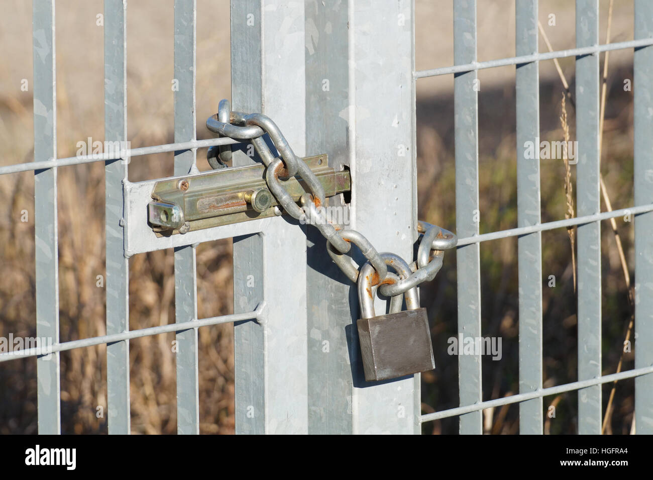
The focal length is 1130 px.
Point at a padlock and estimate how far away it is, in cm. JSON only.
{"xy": [392, 332], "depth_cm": 78.7}
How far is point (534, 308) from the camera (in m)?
0.930
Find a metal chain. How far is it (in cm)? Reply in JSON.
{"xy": [318, 215], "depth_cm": 75.1}
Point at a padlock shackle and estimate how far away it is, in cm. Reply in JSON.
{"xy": [394, 279], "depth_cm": 78.7}
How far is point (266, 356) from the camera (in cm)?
78.9
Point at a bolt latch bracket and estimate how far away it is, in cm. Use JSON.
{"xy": [230, 196], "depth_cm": 74.9}
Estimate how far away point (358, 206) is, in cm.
79.1
